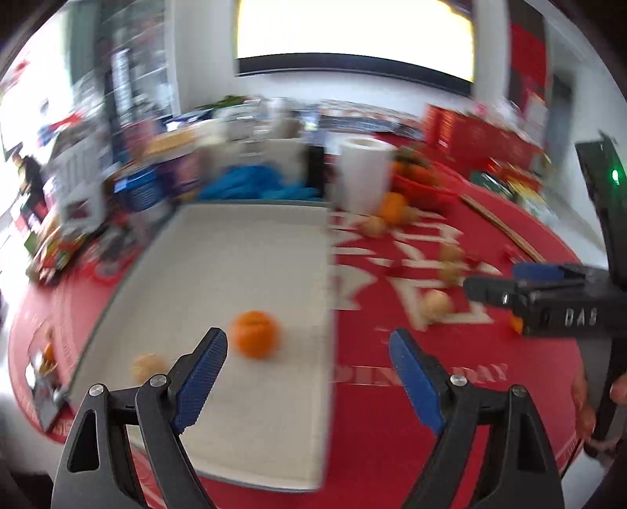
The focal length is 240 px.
Operator: Which of these is closer to the viewer: the large orange at (x=253, y=329) or the white tray?
Robot: The large orange.
Operator: Hey, how wide's the large orange at (x=253, y=329), in mm?
Robot: About 36 millimetres.
